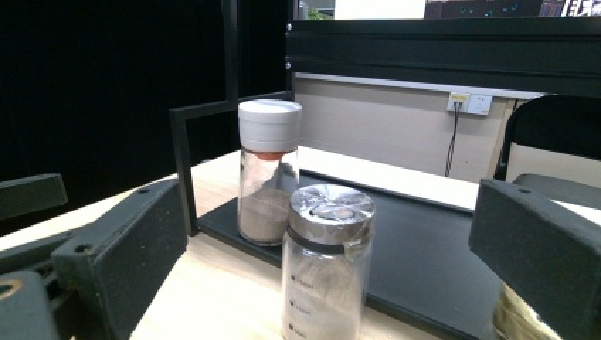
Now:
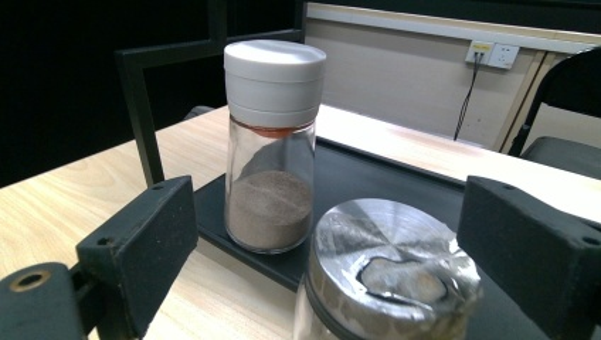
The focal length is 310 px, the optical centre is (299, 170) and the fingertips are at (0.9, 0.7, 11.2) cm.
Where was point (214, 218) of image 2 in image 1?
[230, 224]
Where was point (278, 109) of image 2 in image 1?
[271, 139]
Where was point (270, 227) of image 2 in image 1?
[269, 222]
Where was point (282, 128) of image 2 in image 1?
[275, 152]
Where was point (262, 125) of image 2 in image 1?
[262, 150]
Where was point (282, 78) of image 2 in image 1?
[273, 121]
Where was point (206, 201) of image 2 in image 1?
[222, 216]
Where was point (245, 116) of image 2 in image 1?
[251, 145]
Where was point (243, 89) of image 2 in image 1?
[249, 128]
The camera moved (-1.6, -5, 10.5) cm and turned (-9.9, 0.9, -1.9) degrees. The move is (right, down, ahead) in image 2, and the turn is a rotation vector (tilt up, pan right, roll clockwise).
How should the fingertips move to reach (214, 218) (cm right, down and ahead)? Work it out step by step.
Match in image 1: (230, 224)
Lens distortion: small
Corrected for the turn = (230, 224) rotated by (9.9, -0.9, 1.9) degrees = (225, 168)
Disparity in y = 168 - 218 = -50 px
Pixels from centre = 168 - 170 = -2 px
Depth = (focal length * move down - pixels from centre * move ahead) / disparity = (310 * (-5) - (-2) * 10.5) / (-50) = (-1550 - (-21)) / (-50) = -1529 / (-50) = 30.6 cm
Right of the camera = (x - centre x) * depth / focal length = (214 - 299) * 30.6 / 310 = -8.4 cm
Down from the camera = (y - centre y) * depth / focal length = (218 - 170) * 30.6 / 310 = 4.7 cm
From the fingertips = (right, down, depth) - fingertips = (-8.4, 4.7, 30.6) - (0.9, 0.7, 11.2) = (-9.3, 4.0, 19.4) cm
Between the fingers? no
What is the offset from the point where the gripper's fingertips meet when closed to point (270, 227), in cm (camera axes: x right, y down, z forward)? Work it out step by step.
Match in image 1: (269, 222)
Lens distortion: small
Corrected for the turn = (269, 222) rotated by (9.9, -0.9, 1.9) degrees = (264, 167)
Disparity in y = 167 - 227 = -60 px
Pixels from centre = 167 - 170 = -3 px
Depth = (focal length * move down - pixels from centre * move ahead) / disparity = (310 * (-5) - (-3) * 10.5) / (-60) = (-1550 - (-31.5)) / (-60) = -1518.5 / (-60) = 25.3 cm
Right of the camera = (x - centre x) * depth / focal length = (270 - 299) * 25.3 / 310 = -2.4 cm
Down from the camera = (y - centre y) * depth / focal length = (227 - 170) * 25.3 / 310 = 4.7 cm
From the fingertips = (right, down, depth) - fingertips = (-2.4, 4.7, 25.3) - (0.9, 0.7, 11.2) = (-3.3, 4.0, 14.1) cm
Between the fingers? no
